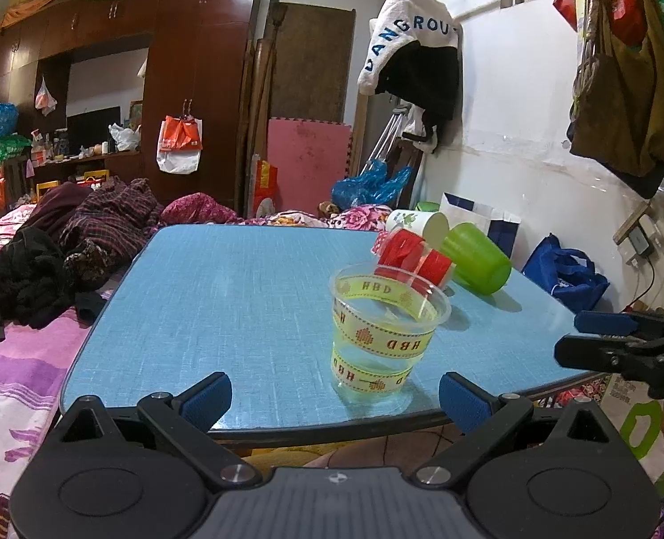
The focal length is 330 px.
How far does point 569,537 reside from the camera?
3.0cm

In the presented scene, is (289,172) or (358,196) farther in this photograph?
(289,172)

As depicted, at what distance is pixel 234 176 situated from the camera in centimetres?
237.9

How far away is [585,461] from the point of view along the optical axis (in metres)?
0.047

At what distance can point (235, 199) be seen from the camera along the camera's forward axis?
2.464 metres

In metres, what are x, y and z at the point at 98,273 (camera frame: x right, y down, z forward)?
(-0.685, -0.007, 0.801)

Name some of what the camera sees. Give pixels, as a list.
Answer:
- upright clear cup (386, 336)

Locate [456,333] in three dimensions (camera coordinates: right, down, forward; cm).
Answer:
(12.0, 6.0, 30.1)

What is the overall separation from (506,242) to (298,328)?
0.849 meters

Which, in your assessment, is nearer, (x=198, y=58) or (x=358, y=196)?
(x=358, y=196)

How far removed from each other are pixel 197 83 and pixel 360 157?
1.535 m

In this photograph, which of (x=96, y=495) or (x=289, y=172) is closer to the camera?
(x=96, y=495)

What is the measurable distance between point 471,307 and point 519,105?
1.005 metres

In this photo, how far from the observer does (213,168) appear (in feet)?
7.591

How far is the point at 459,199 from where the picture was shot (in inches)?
42.25

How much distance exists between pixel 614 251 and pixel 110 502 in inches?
36.93

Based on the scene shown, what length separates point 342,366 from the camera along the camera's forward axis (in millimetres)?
199

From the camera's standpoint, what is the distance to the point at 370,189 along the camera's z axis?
1697 millimetres
